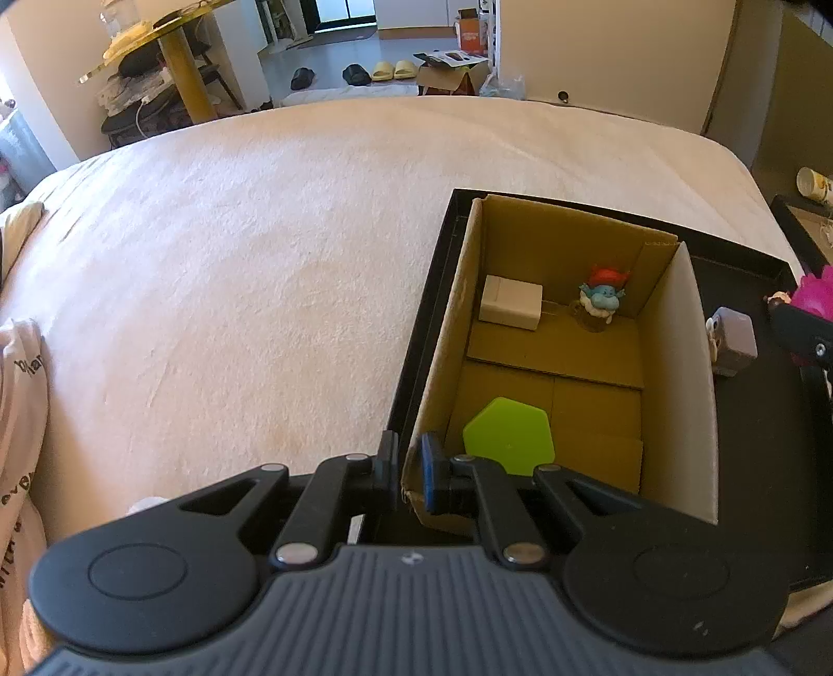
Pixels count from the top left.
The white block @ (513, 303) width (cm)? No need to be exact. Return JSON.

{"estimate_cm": 5}

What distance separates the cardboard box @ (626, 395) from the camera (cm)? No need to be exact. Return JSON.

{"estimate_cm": 26}

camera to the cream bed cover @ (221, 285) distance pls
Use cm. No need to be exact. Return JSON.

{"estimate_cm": 37}

